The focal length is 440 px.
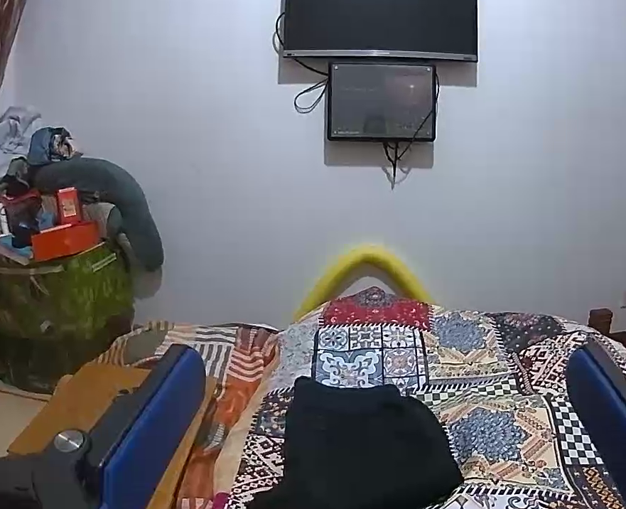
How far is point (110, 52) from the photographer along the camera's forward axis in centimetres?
156.4

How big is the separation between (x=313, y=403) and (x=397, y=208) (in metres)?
1.085

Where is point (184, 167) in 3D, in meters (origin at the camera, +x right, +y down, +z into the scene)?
(-0.517, -0.333, 1.661)

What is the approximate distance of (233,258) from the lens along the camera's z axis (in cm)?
174.0

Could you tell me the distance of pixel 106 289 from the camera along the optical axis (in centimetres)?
152.3

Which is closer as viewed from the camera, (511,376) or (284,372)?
(511,376)

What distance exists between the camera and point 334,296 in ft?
5.680

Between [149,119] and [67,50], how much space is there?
0.571 meters

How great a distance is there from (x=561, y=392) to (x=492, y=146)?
1161mm

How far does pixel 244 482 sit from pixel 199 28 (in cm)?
158.0

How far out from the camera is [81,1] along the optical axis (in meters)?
1.516

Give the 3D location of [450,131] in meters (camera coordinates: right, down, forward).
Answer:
(0.517, -0.469, 1.557)

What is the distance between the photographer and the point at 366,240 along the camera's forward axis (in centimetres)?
169.0

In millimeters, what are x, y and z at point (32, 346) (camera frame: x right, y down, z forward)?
(-1145, 380, 1472)

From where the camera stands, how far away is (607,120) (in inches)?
58.43

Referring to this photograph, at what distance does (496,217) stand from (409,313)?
0.894 metres

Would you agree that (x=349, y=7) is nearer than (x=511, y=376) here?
No

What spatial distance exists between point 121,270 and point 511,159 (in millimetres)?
1628

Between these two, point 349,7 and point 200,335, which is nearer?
point 200,335

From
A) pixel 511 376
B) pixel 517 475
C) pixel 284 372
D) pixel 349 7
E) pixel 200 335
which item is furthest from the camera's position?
pixel 349 7

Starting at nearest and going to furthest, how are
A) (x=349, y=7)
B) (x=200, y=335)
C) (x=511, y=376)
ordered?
(x=511, y=376) → (x=200, y=335) → (x=349, y=7)

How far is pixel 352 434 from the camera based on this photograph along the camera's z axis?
0.638 metres

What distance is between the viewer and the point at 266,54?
1536 mm
